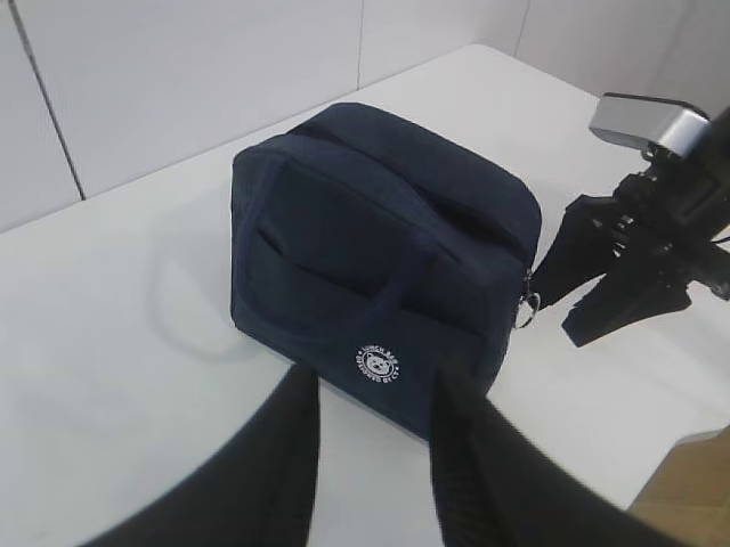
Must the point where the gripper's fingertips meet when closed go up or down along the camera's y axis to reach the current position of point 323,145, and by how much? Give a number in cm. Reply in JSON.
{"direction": "up", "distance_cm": 10.6}

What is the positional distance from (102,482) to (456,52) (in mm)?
764

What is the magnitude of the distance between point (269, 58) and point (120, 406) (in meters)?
0.404

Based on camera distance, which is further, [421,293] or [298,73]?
[298,73]

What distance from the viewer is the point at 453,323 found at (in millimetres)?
333

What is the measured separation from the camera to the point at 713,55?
4.421ft

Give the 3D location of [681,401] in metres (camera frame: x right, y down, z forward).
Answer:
(0.269, 0.124, 0.482)

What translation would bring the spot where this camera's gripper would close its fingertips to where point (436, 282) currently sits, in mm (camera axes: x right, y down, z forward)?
(38, -20, 204)

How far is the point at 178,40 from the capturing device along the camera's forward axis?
0.548 m

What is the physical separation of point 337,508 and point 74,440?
7.83 inches

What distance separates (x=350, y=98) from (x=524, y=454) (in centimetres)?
73.1

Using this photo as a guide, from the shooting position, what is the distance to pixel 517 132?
0.751 meters

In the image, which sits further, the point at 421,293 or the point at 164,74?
the point at 164,74

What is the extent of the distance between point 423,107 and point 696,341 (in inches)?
17.28

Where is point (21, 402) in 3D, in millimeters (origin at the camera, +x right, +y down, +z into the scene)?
(-263, 113, 433)

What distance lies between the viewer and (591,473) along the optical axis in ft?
1.415

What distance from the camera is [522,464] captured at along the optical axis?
0.080m

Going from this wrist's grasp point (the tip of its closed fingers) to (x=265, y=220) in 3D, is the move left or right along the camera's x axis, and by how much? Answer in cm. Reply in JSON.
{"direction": "left", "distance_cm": 6.8}

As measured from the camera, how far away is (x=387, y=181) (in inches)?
12.99

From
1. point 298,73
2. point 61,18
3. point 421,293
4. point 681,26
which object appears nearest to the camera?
point 421,293

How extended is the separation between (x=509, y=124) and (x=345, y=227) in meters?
0.501

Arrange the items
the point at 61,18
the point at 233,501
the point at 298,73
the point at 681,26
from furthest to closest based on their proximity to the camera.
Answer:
the point at 681,26 → the point at 298,73 → the point at 61,18 → the point at 233,501

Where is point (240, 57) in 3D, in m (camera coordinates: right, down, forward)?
(-0.136, -0.215, 0.611)

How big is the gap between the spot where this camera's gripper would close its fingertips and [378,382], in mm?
290

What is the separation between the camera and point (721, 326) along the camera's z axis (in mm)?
543

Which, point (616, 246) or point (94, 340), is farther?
point (94, 340)

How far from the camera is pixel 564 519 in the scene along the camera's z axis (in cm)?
6.6
